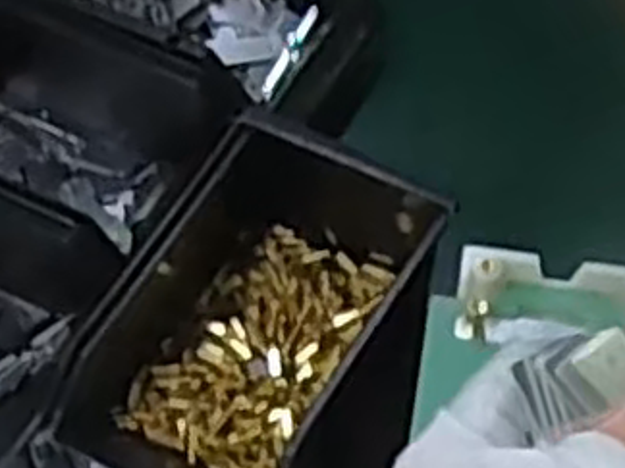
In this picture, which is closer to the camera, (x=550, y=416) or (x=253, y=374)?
(x=550, y=416)

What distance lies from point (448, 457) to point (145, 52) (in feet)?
1.08

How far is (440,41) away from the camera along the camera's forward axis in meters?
0.76

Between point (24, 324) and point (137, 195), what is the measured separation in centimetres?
8.9

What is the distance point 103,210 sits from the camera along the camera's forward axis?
2.068 ft

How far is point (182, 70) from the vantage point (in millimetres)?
603

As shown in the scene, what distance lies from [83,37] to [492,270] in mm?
273

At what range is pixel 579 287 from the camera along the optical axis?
43.5 centimetres

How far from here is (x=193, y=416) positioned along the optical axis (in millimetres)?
554

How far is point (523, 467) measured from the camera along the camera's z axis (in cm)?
31.6

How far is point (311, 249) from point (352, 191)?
1.43 inches

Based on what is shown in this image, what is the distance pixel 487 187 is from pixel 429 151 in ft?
0.13

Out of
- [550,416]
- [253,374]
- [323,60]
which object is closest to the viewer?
[550,416]

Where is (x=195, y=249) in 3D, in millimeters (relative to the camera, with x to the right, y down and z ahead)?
(-54, 7, 603)

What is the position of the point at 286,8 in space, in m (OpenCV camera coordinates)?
(-0.014, -0.119, 0.694)

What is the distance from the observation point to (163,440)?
54.3 centimetres

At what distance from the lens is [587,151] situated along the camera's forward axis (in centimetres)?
75.7

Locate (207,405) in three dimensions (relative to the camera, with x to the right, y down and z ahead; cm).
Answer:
(-4.5, 7.3, 56.0)

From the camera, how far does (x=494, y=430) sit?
1.098 ft

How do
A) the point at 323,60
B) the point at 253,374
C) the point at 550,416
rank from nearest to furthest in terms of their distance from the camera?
the point at 550,416 < the point at 253,374 < the point at 323,60

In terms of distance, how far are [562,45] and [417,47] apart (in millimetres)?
82
